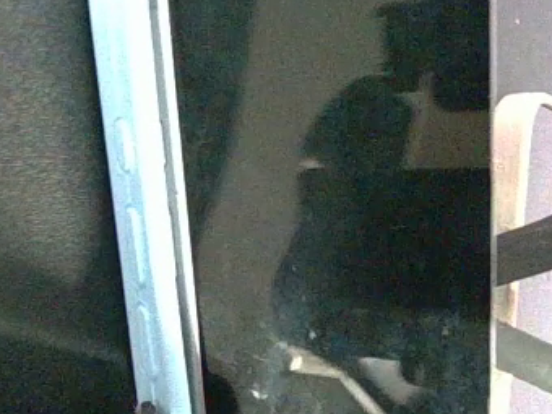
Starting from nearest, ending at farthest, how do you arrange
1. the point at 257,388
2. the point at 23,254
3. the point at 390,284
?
the point at 23,254 → the point at 257,388 → the point at 390,284

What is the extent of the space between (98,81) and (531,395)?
0.591 ft

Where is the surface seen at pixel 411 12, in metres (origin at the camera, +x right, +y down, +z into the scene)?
(0.025, -0.036, 0.122)

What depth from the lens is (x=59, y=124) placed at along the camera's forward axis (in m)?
0.09

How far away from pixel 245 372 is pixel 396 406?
0.141ft

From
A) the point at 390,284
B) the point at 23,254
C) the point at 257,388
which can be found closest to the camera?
the point at 23,254

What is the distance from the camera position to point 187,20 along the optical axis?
8.9 cm

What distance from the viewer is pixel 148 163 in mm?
88

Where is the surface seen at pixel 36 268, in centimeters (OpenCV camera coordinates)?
(-3.2, 0.8, 8.3)

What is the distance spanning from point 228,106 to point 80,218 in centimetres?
2.7

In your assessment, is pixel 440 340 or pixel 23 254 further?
pixel 440 340

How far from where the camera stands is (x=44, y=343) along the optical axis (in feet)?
0.28

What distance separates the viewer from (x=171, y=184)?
9.0 cm

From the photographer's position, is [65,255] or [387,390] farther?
[387,390]

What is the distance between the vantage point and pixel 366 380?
123 mm

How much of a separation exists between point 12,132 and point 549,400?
8.08 inches

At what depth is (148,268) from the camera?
0.09 meters

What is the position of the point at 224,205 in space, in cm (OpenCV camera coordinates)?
(-0.8, 0.0, 9.7)

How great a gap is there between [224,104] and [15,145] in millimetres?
31

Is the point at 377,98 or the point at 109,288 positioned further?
the point at 377,98

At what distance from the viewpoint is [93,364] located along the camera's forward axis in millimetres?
91

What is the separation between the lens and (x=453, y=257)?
136 millimetres
